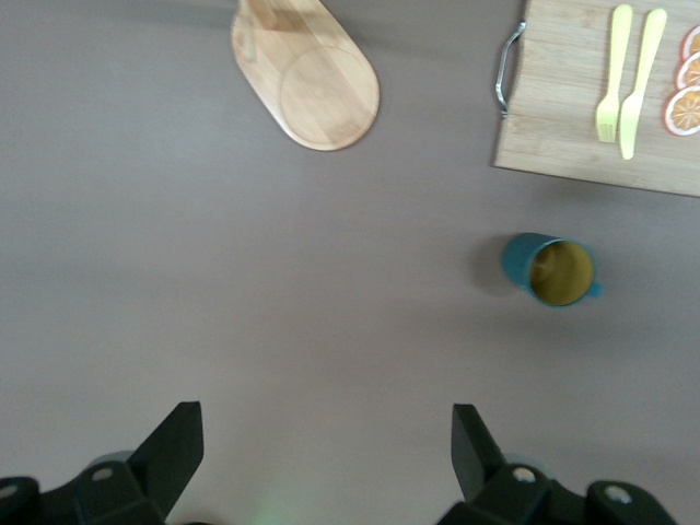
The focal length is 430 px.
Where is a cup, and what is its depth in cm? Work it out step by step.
Position in the image: (550, 267)
Opposite edges: (502, 262), (594, 278)
Apparent size = sqrt((594 - 502)^2 + (278 - 262)^2) = 93 px
Physical size ≈ 11.2 cm
Distance from the camera = focal length * physical size / apparent size = 430 * 11.2 / 93 = 51.8 cm
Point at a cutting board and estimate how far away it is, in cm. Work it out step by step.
Position in the image: (300, 60)
Opposite edges: (260, 99), (347, 34)
Apparent size = sqrt((347 - 260)^2 + (99 - 34)^2) = 109 px
Physical size ≈ 13.7 cm
Distance from the camera = focal length * physical size / apparent size = 430 * 13.7 / 109 = 54.0 cm
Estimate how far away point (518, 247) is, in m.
0.540
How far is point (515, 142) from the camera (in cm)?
54.0
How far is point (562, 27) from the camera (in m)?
0.514
